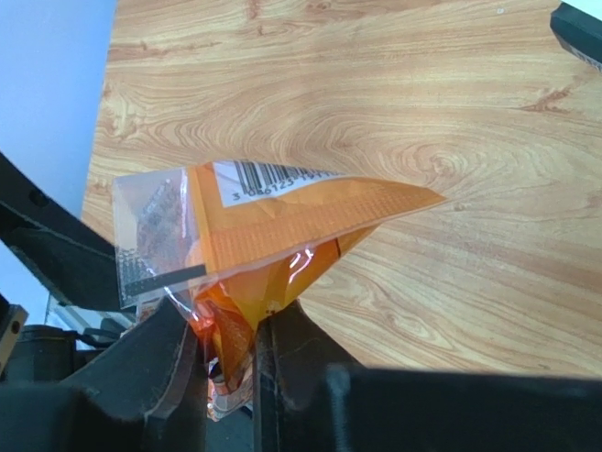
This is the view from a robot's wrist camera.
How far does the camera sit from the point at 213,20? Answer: 545 mm
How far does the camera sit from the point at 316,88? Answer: 425 mm
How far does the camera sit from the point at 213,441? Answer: 476 mm
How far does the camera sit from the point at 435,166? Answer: 343 mm
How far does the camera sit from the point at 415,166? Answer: 355 mm
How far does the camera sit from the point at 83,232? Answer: 234 mm
